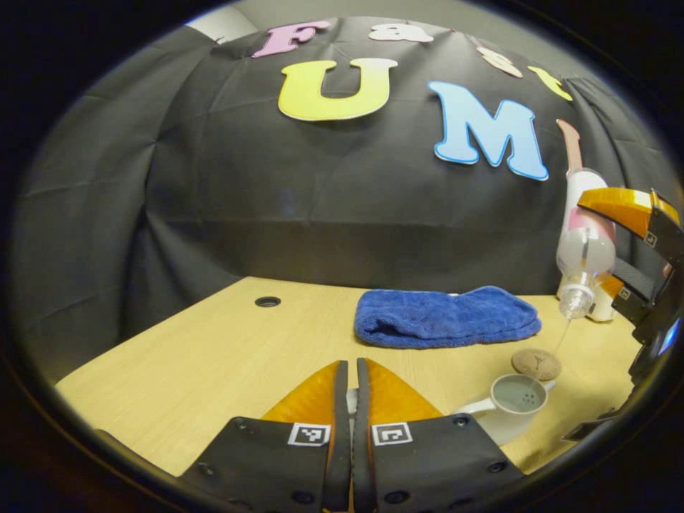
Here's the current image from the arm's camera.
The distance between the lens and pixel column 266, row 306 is 46.1 cm.
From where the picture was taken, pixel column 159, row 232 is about 53.7 cm away.
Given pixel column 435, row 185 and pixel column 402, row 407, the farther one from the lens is pixel column 435, row 185.
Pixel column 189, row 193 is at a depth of 54.4 cm.
